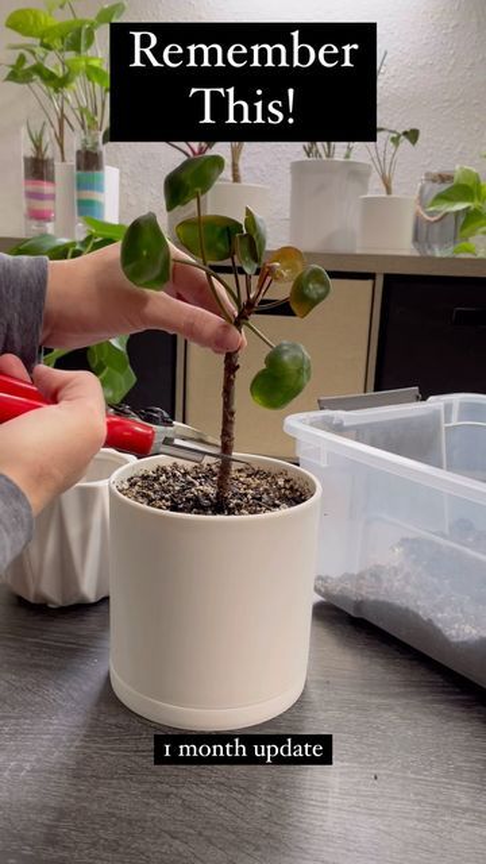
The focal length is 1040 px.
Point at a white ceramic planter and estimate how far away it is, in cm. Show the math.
Location: (209, 608)
Edge pixels: (199, 726), (247, 456)
Size in pixels = sqrt((247 - 199)^2 + (726 - 456)^2) = 274 px
True size: about 17.5 cm
Depth = focal length * true size / size in pixels = 1040 * 17.5 / 274 = 66.4 cm
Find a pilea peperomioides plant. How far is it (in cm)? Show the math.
Location: (238, 296)
Edge pixels: (178, 166), (281, 407)
Size in pixels = sqrt((281 - 178)^2 + (407 - 166)^2) = 262 px
True size: about 16.6 cm
Depth = focal length * true size / size in pixels = 1040 * 16.6 / 262 = 65.9 cm
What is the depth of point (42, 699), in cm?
68.6
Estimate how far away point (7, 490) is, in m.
0.602
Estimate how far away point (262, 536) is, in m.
0.651
